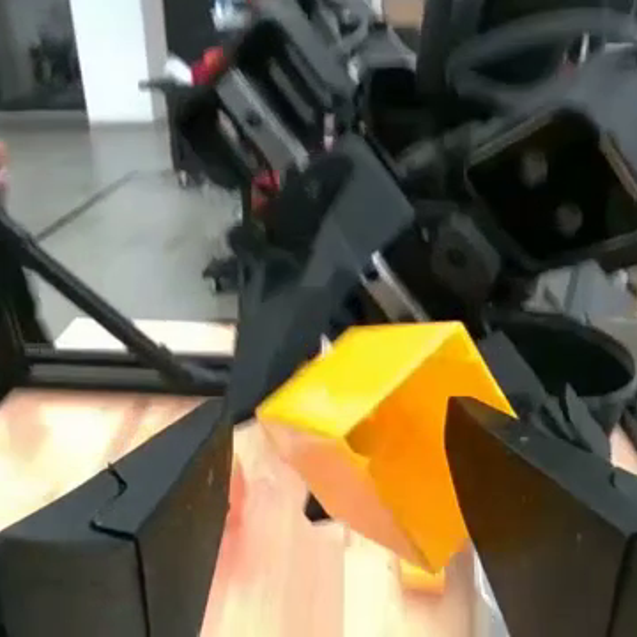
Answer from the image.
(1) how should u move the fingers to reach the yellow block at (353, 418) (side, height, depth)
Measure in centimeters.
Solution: right 0.1, then up 0.7, then back 1.2
